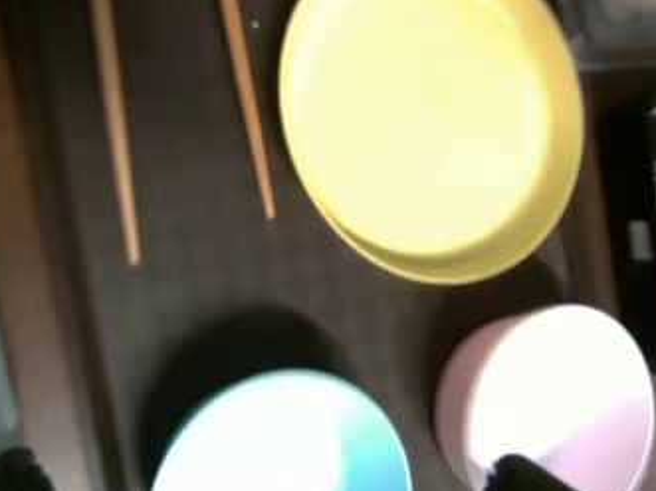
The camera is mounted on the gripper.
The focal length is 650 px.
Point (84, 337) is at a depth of 28cm.
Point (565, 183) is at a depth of 38cm.
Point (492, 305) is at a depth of 37cm.
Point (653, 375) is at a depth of 43cm.
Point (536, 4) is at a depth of 37cm.
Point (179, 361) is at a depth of 30cm.
